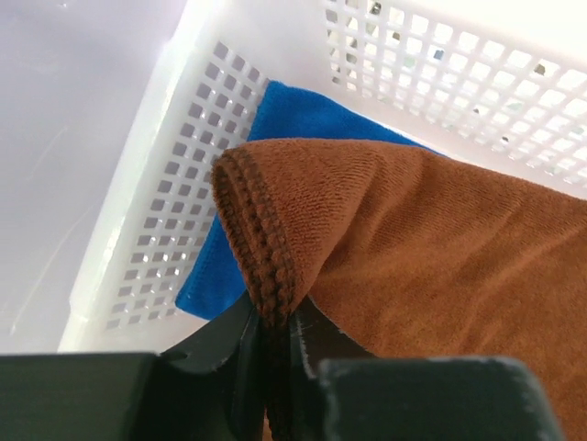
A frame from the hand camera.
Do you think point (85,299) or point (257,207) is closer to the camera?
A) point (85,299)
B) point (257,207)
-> B)
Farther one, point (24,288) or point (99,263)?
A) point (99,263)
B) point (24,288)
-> B)
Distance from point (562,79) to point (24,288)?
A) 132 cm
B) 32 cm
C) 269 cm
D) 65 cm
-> B)
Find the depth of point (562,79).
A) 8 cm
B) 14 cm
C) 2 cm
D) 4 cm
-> B)
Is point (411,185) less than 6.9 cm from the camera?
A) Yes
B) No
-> B)
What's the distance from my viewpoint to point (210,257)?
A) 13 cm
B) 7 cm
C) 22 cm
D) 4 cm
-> C)
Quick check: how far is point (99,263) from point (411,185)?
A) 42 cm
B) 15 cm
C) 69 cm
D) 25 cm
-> B)
